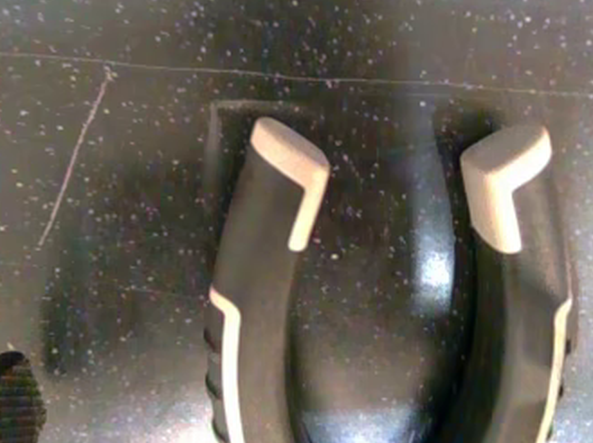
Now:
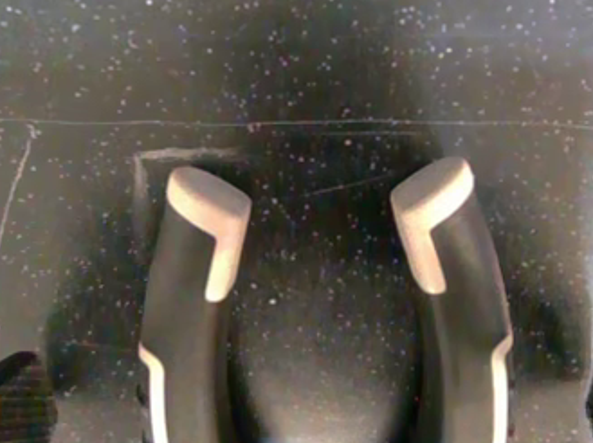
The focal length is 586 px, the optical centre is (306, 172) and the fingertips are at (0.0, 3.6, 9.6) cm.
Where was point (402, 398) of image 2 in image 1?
[449, 356]
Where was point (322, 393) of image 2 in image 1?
[373, 348]
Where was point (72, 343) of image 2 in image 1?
[132, 288]
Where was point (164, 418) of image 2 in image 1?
[236, 362]
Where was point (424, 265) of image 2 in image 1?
[501, 225]
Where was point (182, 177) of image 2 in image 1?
[268, 126]
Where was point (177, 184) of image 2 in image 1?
[264, 133]
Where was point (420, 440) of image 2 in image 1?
[470, 396]
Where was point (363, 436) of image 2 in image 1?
[408, 391]
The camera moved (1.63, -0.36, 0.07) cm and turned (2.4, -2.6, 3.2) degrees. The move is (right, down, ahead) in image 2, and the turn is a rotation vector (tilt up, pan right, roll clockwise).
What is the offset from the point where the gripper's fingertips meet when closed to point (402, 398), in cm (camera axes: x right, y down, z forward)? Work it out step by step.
Same point in image 1: (449, 356)
Lens distortion: small
Corrected for the turn = (449, 356) rotated by (-2.4, 2.6, -3.2) degrees = (491, 377)
Parallax in x = 491 - 402 = 89 px
Pixels from centre = 491 - 306 = 185 px
Depth = (focal length * move right - pixels from centre * move ahead) / parallax = (586 * 1.63 - 185 * 0.07) / 89 = (955.18 - 12.95) / 89 = 942.23 / 89 = 10.6 cm
Right of the camera = (x - centre x) * depth / focal length = (402 - 306) * 10.6 / 586 = 1.7 cm
Down from the camera = (y - centre y) * depth / focal length = (398 - 172) * 10.6 / 586 = 4.1 cm
Offset = (right, down, depth) - fingertips = (1.7, 4.1, 10.6) - (0.0, 3.6, 9.6) = (1.7, 0.5, 1.0) cm
Would closing now pinch that exact spot? maybe
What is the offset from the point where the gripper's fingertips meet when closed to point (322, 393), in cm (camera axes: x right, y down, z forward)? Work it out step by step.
Same point in image 1: (373, 348)
Lens distortion: small
Corrected for the turn = (373, 348) rotated by (-2.4, 2.6, -3.2) degrees = (412, 372)
Parallax in x = 412 - 322 = 90 px
Pixels from centre = 412 - 306 = 106 px
Depth = (focal length * move right - pixels from centre * move ahead) / parallax = (586 * 1.63 - 106 * 0.07) / 90 = (955.18 - 7.42) / 90 = 947.76 / 90 = 10.5 cm
Right of the camera = (x - centre x) * depth / focal length = (322 - 306) * 10.5 / 586 = 0.3 cm
Down from the camera = (y - centre y) * depth / focal length = (393 - 172) * 10.5 / 586 = 4.0 cm
Offset = (right, down, depth) - fingertips = (0.3, 4.0, 10.5) - (0.0, 3.6, 9.6) = (0.3, 0.4, 0.9) cm
Would closing now pinch that exact spot? maybe
